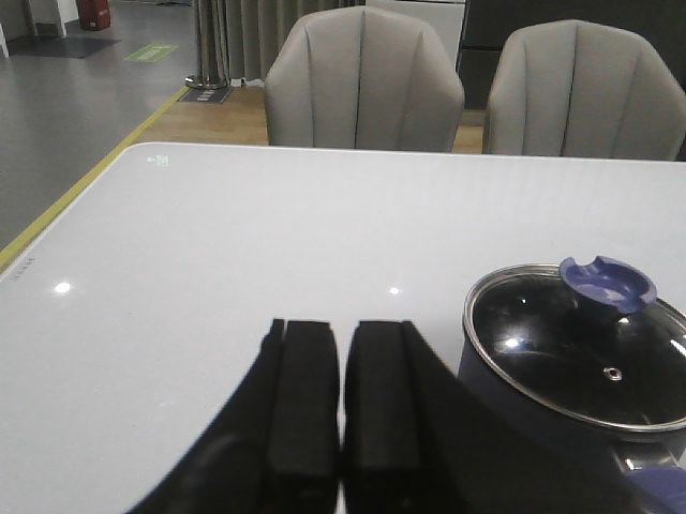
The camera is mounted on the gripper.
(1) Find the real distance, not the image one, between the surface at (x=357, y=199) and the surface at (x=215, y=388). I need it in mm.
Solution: Around 376 millimetres
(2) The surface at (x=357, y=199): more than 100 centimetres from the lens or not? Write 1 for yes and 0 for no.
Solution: 0
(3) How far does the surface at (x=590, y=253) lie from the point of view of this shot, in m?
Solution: Around 0.648 metres
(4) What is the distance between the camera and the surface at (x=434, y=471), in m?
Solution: Around 0.072 metres
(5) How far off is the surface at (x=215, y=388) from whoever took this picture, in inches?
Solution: Around 17.1 inches
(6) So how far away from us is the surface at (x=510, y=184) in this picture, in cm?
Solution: Around 81.1 centimetres
